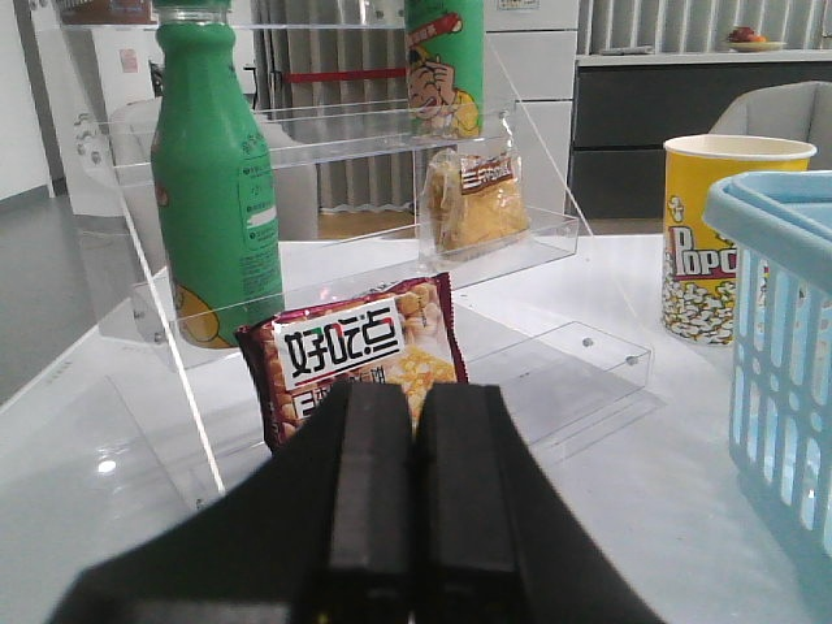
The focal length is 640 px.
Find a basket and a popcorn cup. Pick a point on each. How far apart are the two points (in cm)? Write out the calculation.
Basket: at (775, 213), depth ≈ 31.3 cm
Popcorn cup: at (700, 259), depth ≈ 56.4 cm
Gap in the image plane ≈ 7.6 cm
Depth gap = 56.4 - 31.3 = 25.1 cm
Distance = √(gap in the image plane² + depth gap²) = √(7.6² + 25.1²) = 26.2 cm
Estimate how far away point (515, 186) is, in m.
0.51
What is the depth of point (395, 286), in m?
0.40
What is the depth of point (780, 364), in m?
0.34
